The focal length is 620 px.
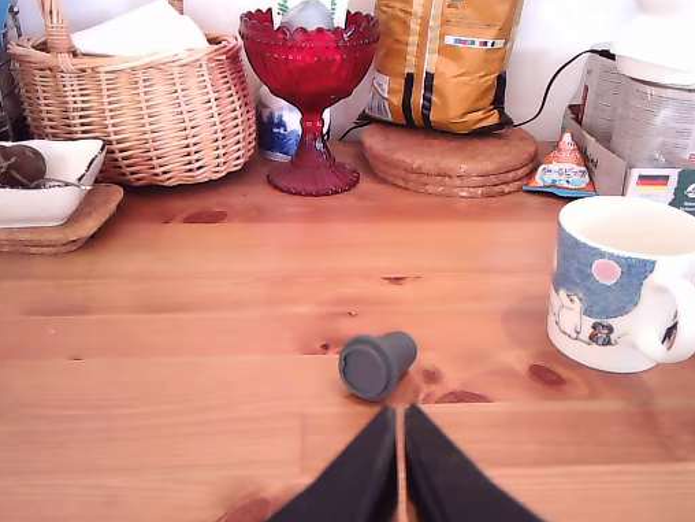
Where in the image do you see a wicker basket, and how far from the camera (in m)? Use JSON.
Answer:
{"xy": [137, 113], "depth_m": 0.567}

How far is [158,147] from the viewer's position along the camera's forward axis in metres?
0.583

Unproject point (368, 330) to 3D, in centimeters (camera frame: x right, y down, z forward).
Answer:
(1.4, 4.7, 41.3)

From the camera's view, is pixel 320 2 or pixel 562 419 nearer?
pixel 562 419

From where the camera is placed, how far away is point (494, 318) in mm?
425

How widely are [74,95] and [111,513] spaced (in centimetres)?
39.8

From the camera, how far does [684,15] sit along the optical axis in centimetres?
50.8

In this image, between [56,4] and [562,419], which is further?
[56,4]

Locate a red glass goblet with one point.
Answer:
[309, 85]

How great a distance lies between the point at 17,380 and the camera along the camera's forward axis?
372 mm

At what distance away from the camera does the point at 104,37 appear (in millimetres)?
589

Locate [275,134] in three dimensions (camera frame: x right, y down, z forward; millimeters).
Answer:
(-78, -138, 688)

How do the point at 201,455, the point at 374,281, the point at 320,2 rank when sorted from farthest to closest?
1. the point at 320,2
2. the point at 374,281
3. the point at 201,455

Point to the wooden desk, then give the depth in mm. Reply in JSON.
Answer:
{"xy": [137, 365], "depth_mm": 383}

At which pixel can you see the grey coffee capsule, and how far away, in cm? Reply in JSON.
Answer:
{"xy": [379, 365], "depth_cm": 33.3}

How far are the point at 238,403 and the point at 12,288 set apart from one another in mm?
220

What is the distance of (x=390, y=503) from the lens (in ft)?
0.373

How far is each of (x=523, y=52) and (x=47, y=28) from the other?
514mm

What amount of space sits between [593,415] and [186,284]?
0.296m

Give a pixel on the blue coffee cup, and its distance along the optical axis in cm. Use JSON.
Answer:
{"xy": [623, 282], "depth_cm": 34.3}

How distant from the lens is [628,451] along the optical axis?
0.317 metres

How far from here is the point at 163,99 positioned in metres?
0.569
